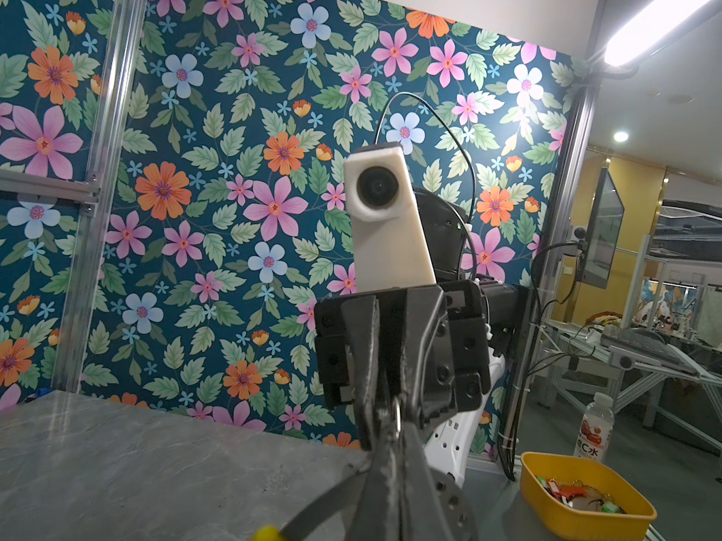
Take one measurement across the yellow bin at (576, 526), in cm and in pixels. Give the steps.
True span ≈ 25.6 cm
Opposite edges: (521, 492), (654, 508)
Span in the image = √((654 − 521)² + (508 − 492)²) = 134 px
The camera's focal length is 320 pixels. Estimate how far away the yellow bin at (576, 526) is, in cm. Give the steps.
Depth = focal length × true span ÷ span in the image = 320 × 25.6 ÷ 134 = 61.1 cm
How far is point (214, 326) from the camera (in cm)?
74.3
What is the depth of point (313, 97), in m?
0.721
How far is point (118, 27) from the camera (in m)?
0.667
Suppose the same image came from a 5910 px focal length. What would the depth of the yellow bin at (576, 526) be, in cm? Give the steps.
Depth = focal length × true span ÷ span in the image = 5910 × 25.6 ÷ 134 = 1129.1 cm
